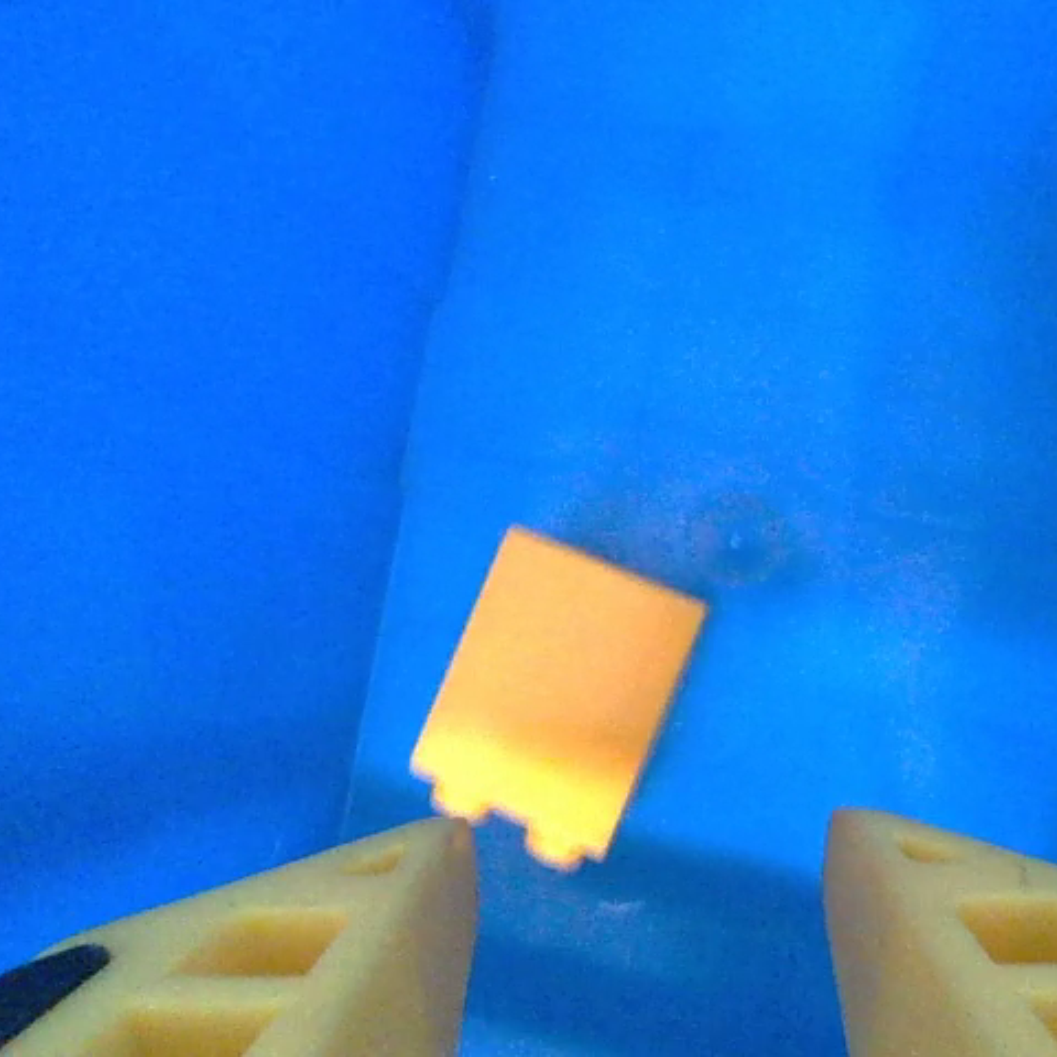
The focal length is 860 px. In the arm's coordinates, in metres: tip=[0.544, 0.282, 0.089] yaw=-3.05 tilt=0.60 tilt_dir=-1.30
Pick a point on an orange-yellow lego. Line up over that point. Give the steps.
Orange-yellow lego: at (567, 666)
Going straight down, the gripper lands at: (689, 781)
Offset right in the image ≈ -0.015 m
Offset up in the image ≈ 0.020 m
Image right, in the arm's axes = (cos(yaw), sin(yaw)) = (cos(-3.05), sin(-3.05)) = (-0.996, -0.091)
Image up, in the arm's axes = (-sin(yaw), cos(yaw)) = (0.091, -0.996)
Move = offset right × image right + offset up × image up = -0.015 × (-0.996, -0.091) + 0.020 × (0.091, -0.996) = (0.017, -0.019) m
Target = tip + move = (0.544, 0.282) + (0.017, -0.019) = (0.561, 0.263) m
Distance to move = √(0.017² + (-0.019)²) = 0.025 m
Lined up before the move (within 0.02 m)? 0.025 ≥ 0.02, so no
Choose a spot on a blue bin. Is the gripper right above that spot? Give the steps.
Blue bin: at (910, 324)
Going straight down, the gripper lands at: (689, 781)
Offset right in the image ≈ 0.041 m
Offset up in the image ≈ 0.079 m
Image right, in the arm's axes = (cos(yaw), sin(yaw)) = (cos(-3.05), sin(-3.05)) = (-0.996, -0.091)
Image up, in the arm's axes = (-sin(yaw), cos(yaw)) = (0.091, -0.996)
Move = offset right × image right + offset up × image up = 0.041 × (-0.996, -0.091) + 0.079 × (0.091, -0.996) = (-0.034, -0.082) m
Target = tip + move = (0.544, 0.282) + (-0.034, -0.082) = (0.510, 0.200) m
Distance to move = √((-0.034)² + (-0.082)²) = 0.089 m
Lined up (within 0.02 m)? 0.089 ≥ 0.02, so no
